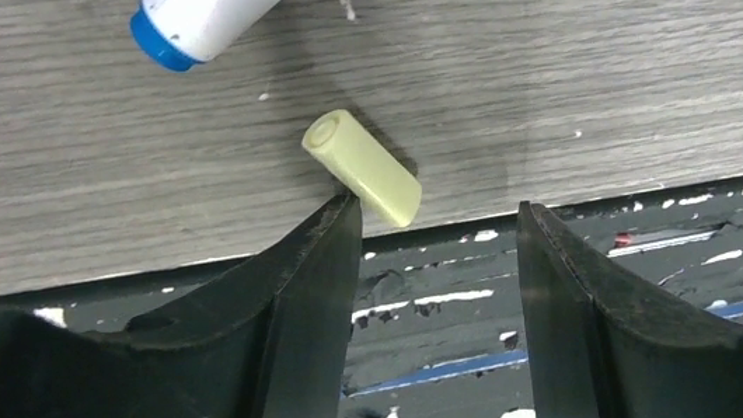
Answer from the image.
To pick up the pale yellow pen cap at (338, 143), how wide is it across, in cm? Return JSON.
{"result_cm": 1.2}
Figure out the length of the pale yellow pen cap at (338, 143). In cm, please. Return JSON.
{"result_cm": 3.2}
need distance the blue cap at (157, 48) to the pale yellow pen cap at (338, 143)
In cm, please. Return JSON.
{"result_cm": 4.2}
